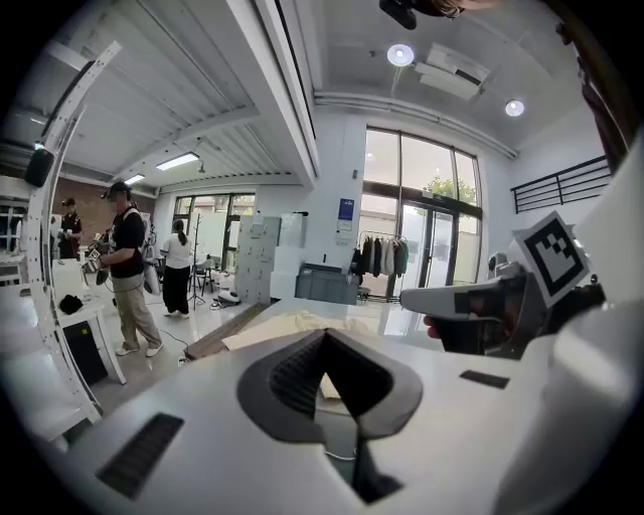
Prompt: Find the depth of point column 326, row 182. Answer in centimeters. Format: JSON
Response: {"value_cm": 311.2}

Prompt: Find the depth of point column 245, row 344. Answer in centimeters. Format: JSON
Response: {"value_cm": 39.1}

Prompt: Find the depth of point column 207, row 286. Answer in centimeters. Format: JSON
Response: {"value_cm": 321.1}

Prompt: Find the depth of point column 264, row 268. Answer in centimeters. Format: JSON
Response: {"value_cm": 284.1}

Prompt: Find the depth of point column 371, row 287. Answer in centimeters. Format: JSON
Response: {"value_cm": 341.9}

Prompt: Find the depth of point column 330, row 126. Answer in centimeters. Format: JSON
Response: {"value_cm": 303.6}

